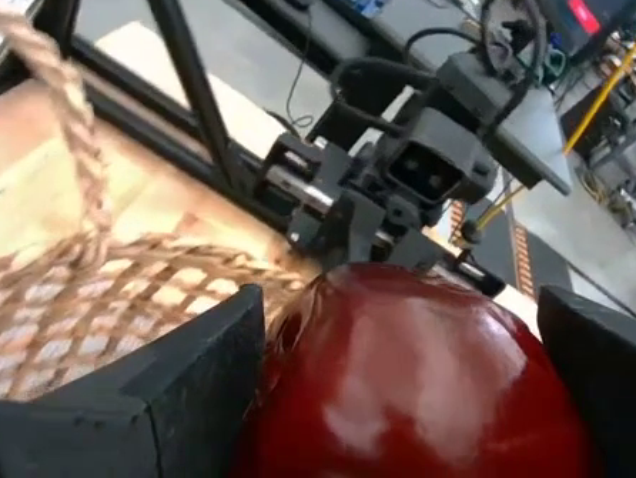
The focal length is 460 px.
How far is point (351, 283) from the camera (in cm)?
9.4
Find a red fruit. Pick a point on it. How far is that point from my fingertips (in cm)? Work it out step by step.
Where the fingertips would meet: at (408, 301), depth ≈ 10.9 cm
Red fruit: at (414, 390), depth ≈ 7.5 cm
Ahead = object depth − fingertip depth = 7.5 − 10.9 = -3.4 cm
Right of the fingertips ≈ -0.2 cm
Down from the fingertips ≈ 0.9 cm
Straight-line distance = √(ahead² + right² + down²) = √((-3.4)² + (-0.2)² + 0.9²) = 3.5 cm
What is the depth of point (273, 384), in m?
0.08
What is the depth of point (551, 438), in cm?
7.9
